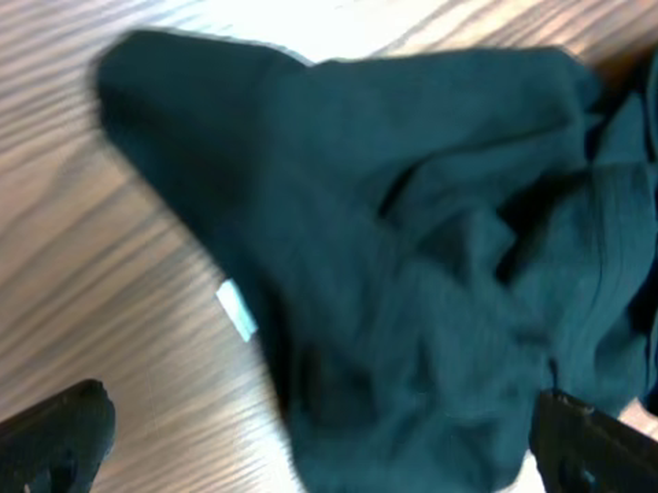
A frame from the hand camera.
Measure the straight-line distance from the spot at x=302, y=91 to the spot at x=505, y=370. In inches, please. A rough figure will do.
around 5 inches

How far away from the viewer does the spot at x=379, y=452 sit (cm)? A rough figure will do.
around 19 centimeters

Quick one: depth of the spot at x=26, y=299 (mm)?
around 175 millimeters

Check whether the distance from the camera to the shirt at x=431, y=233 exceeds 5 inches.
yes

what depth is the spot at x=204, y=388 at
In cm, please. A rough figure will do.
around 20 centimeters

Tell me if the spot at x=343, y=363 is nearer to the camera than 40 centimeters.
yes

